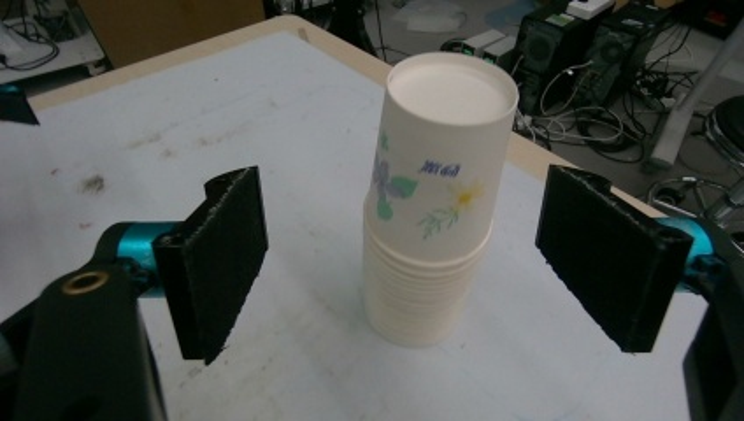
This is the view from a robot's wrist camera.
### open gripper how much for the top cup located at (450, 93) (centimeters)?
5 centimeters.

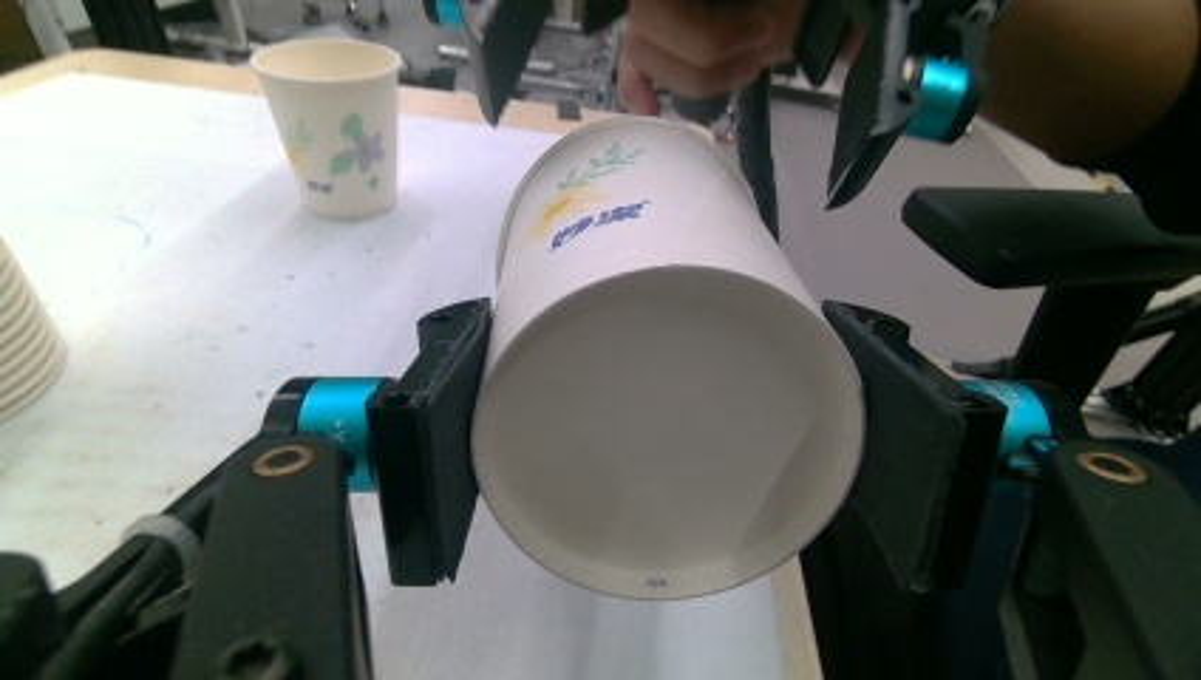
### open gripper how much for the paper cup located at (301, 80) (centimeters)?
6 centimeters.

